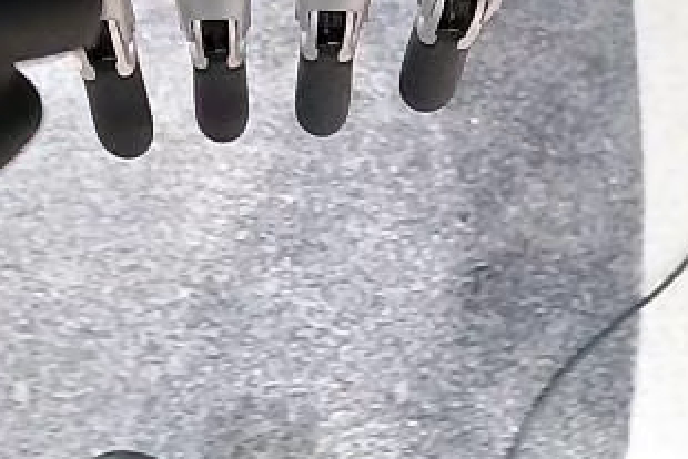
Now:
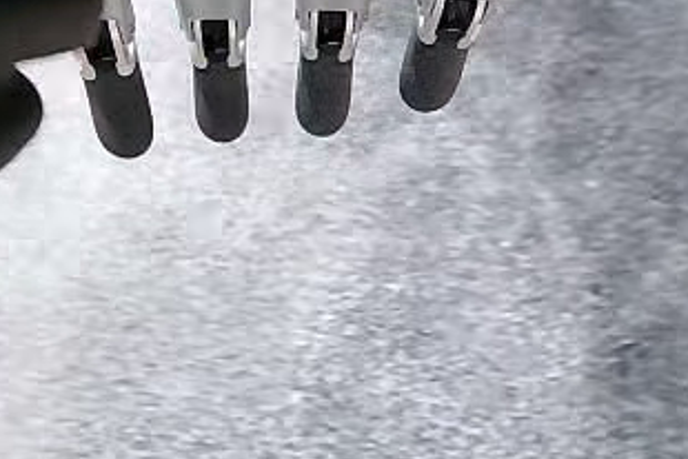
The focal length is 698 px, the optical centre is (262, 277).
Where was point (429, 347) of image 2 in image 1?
[313, 256]
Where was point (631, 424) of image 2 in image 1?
[474, 334]
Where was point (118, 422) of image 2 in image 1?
[2, 305]
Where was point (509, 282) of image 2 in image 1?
[391, 203]
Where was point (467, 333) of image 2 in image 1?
[349, 246]
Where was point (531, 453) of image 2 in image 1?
[388, 354]
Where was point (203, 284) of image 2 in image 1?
[102, 179]
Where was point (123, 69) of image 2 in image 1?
on the gripper
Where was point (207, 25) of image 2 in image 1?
on the gripper
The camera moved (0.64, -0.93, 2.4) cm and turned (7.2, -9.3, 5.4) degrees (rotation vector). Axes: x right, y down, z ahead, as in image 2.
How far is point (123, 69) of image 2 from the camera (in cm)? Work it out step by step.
Match in image 1: it moves with the camera, so can't triangulate
Depth ~ 16.3 cm
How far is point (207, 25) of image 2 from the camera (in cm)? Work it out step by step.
Match in image 1: it moves with the camera, so can't triangulate
Depth ~ 15.2 cm
